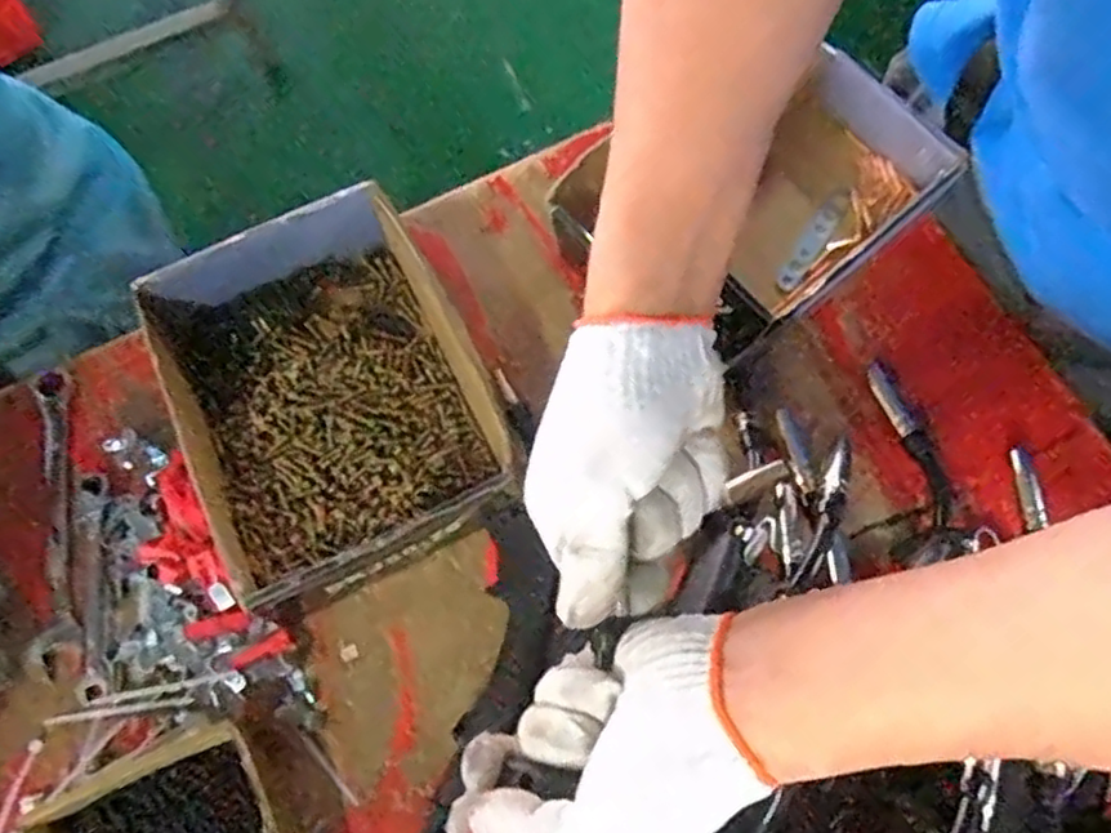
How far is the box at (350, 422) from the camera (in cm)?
57.1
